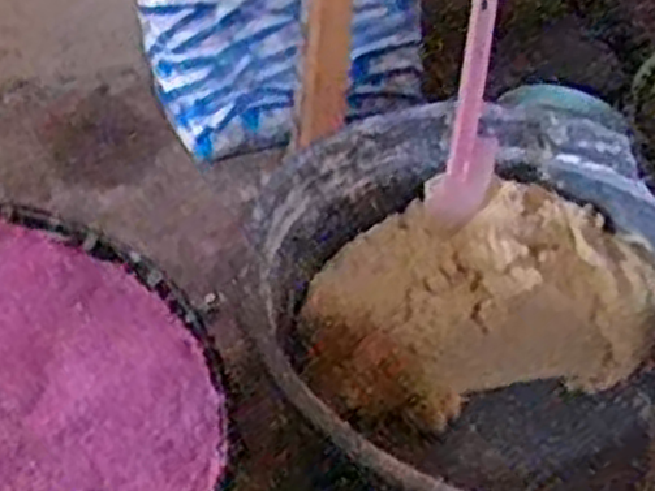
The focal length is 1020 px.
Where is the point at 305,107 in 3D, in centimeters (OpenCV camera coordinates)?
(-2.1, -13.2, 97.0)

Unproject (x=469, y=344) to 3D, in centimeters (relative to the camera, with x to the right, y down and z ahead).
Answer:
(11.4, 7.9, 82.7)

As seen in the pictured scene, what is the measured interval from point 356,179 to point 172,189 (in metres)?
0.282

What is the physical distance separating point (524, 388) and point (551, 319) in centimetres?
6.2

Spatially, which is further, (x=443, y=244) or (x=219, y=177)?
(x=219, y=177)

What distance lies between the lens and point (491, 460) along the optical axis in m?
0.835

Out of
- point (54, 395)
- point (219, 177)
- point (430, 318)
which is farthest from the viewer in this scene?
point (219, 177)

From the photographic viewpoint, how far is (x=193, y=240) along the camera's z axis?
1024 millimetres

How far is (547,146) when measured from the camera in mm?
875

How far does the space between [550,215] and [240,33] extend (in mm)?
383

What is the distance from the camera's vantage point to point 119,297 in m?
0.609

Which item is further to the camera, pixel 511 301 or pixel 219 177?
pixel 219 177

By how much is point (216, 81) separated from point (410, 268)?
317mm

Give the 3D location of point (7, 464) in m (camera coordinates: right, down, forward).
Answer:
(-0.163, 0.111, 0.525)

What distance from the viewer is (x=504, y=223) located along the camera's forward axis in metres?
0.830

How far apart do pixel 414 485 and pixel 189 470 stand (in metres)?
0.141

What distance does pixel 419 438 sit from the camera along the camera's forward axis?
825 millimetres

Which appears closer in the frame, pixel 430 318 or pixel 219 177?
pixel 430 318

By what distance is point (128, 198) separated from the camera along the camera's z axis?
41.09 inches

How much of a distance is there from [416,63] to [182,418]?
2.000 feet

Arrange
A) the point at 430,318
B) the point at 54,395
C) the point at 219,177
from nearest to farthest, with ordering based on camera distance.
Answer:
1. the point at 54,395
2. the point at 430,318
3. the point at 219,177

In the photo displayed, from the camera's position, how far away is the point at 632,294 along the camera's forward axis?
86.2cm

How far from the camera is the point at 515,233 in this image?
2.712ft
